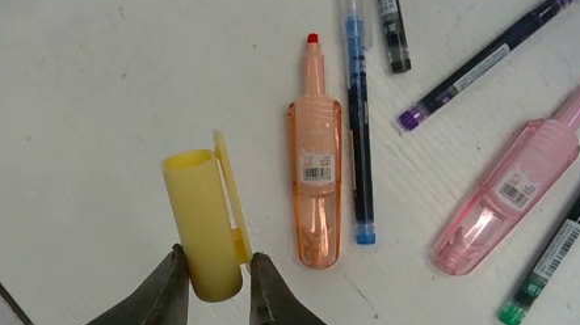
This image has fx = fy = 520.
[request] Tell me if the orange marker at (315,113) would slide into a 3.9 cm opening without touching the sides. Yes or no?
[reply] yes
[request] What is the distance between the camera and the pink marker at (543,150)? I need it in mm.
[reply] 237 mm
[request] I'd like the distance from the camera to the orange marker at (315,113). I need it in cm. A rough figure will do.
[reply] 25 cm
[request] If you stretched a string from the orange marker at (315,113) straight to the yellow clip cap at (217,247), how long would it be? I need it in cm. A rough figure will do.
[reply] 14 cm
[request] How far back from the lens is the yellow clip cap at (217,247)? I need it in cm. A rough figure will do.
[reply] 13 cm
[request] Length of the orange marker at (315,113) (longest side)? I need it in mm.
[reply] 116 mm
